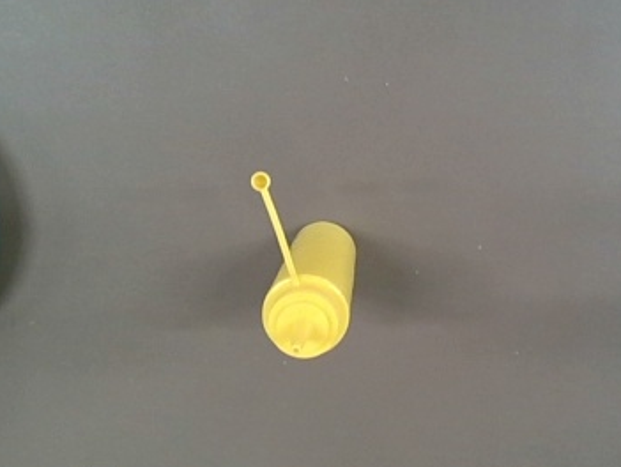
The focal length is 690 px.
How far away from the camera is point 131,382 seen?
1.788 feet

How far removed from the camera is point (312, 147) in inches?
19.26

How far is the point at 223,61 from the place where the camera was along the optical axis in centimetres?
48.2

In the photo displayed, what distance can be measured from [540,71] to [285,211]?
0.670ft

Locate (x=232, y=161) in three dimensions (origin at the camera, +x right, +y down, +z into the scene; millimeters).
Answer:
(-55, -51, 498)

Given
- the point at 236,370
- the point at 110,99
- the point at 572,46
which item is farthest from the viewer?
the point at 236,370

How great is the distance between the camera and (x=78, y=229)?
52.0cm

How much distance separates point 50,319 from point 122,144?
0.149m

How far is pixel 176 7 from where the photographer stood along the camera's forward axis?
47.8cm

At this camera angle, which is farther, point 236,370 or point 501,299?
point 236,370

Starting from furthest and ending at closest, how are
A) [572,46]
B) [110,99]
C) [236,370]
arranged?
[236,370]
[110,99]
[572,46]

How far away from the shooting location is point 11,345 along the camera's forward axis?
1.796ft

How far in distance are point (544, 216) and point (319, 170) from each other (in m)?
0.165

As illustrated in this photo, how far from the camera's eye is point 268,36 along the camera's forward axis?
47.6 cm

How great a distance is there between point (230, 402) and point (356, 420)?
0.325 feet

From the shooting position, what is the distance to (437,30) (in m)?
0.463

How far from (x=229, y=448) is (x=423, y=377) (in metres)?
0.166

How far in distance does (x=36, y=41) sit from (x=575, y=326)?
439 mm

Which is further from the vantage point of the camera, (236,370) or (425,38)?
(236,370)

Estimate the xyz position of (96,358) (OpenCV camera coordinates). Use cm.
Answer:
(-16.5, 9.7, 54.3)

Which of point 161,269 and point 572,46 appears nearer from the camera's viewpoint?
point 572,46

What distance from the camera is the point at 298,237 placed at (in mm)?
465

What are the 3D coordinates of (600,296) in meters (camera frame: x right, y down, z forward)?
(0.216, 0.047, 0.492)
